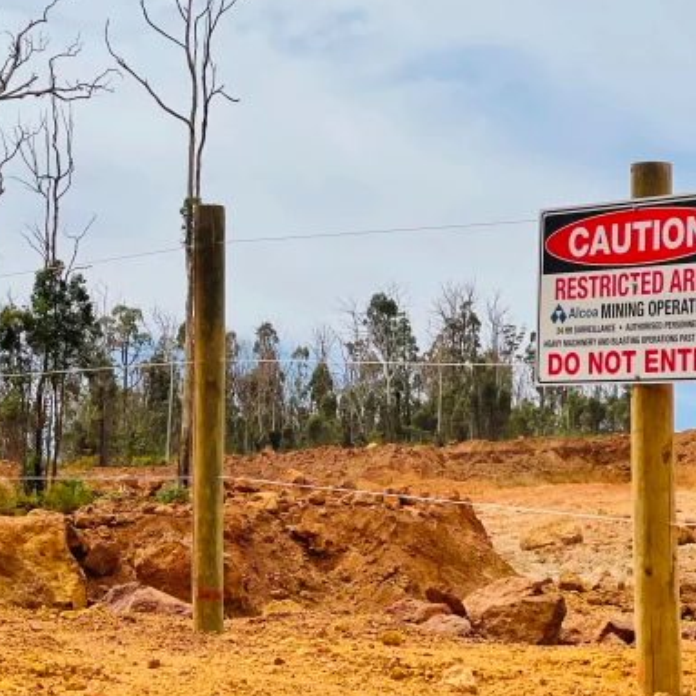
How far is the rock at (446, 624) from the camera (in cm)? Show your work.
Edge pixels: (421, 626), (471, 626)
Actual size ≈ 31.7 cm
Size in the image = 471 - 421 = 50 px
Focal length ≈ 1340 px
Distance from the camera = focal length · actual size / size in the image = 1340 · 31.7 / 50 = 849.6 cm
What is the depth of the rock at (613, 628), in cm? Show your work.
Edge pixels: (596, 634), (635, 634)
Actual size ≈ 25.0 cm
Size in the image = 635 - 596 = 39 px
Distance from the camera = focal length · actual size / size in the image = 1340 · 25.0 / 39 = 859.0 cm
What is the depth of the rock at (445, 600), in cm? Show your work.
Edge pixels: (425, 589), (466, 613)
Actual size ≈ 32.6 cm
Size in the image = √((466 - 425)² + (613 - 589)²) = 48 px
Distance from the camera = focal length · actual size / size in the image = 1340 · 32.6 / 48 = 910.1 cm
